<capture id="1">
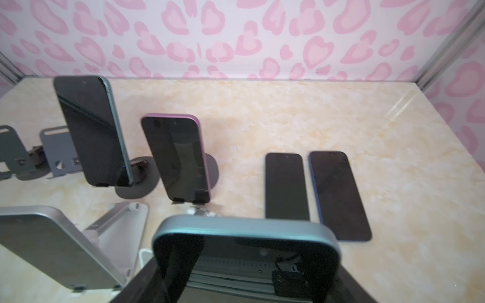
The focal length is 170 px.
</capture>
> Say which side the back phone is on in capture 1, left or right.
Right.
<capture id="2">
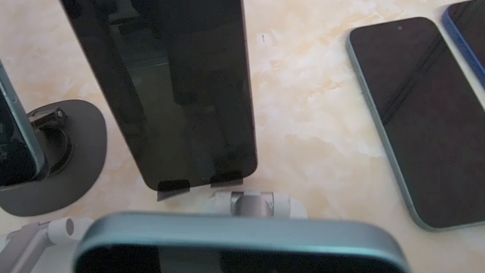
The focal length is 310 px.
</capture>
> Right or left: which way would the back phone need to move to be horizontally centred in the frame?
Left.
